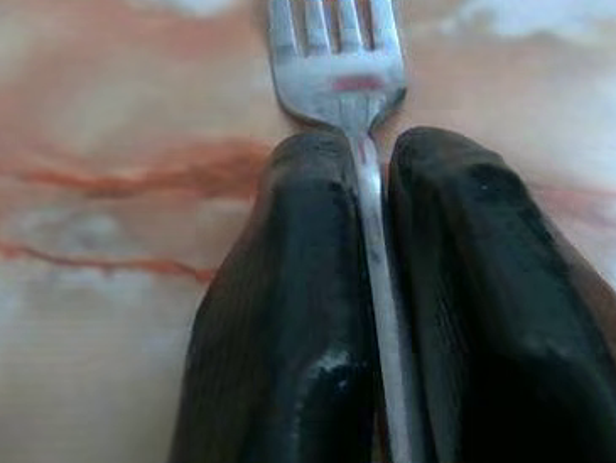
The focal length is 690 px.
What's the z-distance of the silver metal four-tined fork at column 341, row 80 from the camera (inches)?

4.7 inches

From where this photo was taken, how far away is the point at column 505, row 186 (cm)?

9.4 centimeters

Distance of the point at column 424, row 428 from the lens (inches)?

3.2 inches

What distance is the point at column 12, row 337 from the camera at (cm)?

9.5 centimeters

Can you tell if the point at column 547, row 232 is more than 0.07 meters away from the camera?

yes

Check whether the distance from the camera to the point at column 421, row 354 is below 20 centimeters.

yes

